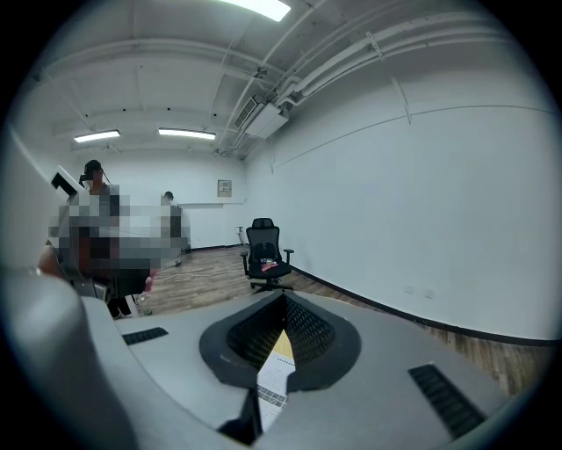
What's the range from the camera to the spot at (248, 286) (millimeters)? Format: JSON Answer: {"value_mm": 1961}
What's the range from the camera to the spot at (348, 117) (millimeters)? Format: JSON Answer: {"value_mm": 1384}
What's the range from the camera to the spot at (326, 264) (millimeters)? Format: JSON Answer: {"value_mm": 1909}
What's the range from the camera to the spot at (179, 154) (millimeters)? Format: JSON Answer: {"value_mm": 3039}
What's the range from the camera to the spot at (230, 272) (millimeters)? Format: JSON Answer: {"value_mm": 2409}
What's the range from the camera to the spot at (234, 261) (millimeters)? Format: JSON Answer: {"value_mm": 3016}
